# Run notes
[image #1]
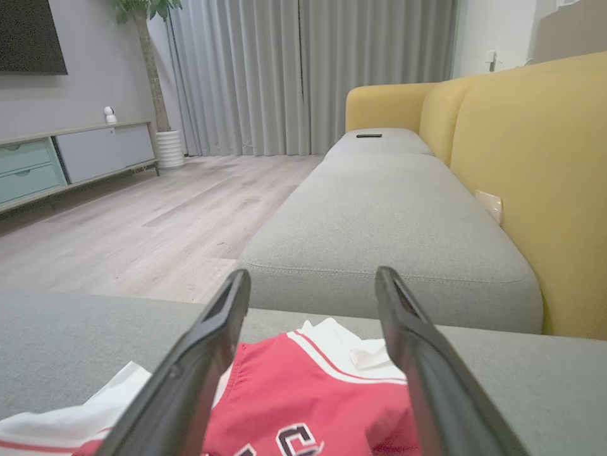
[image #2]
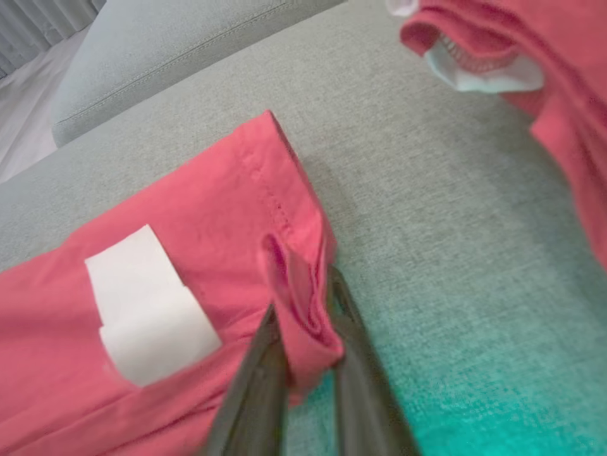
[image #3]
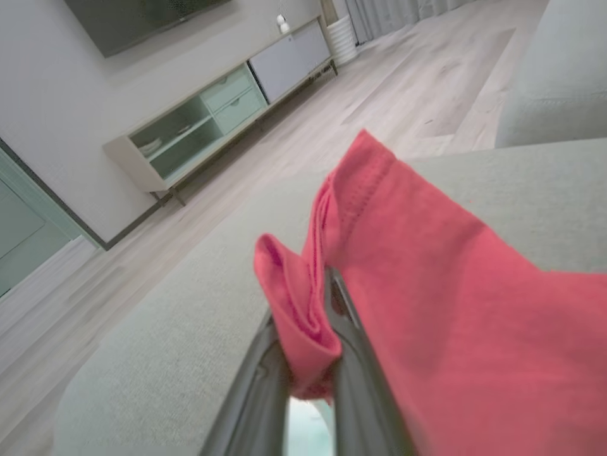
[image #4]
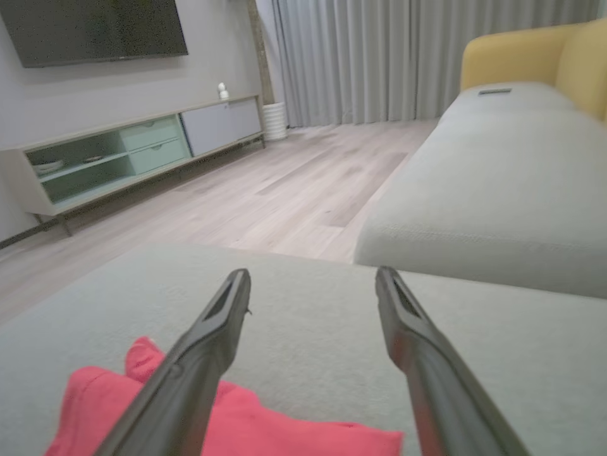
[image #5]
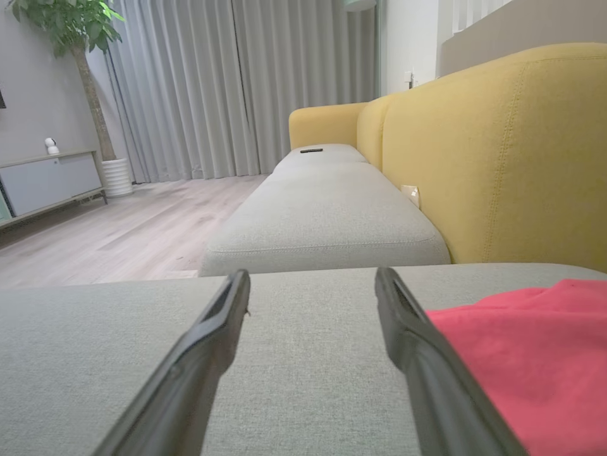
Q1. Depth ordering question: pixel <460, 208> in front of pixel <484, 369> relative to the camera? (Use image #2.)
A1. No

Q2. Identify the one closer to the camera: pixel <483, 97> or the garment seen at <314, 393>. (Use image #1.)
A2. The garment seen at <314, 393>

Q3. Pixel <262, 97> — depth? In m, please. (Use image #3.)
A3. Approx. 2.35 meters

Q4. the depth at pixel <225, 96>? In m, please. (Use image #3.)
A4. Approx. 2.13 meters

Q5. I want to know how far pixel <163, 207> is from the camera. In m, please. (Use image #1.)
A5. Approx. 2.09 meters

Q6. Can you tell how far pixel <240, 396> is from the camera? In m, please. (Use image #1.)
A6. Approx. 0.24 meters

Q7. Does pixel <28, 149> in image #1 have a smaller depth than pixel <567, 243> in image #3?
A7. No

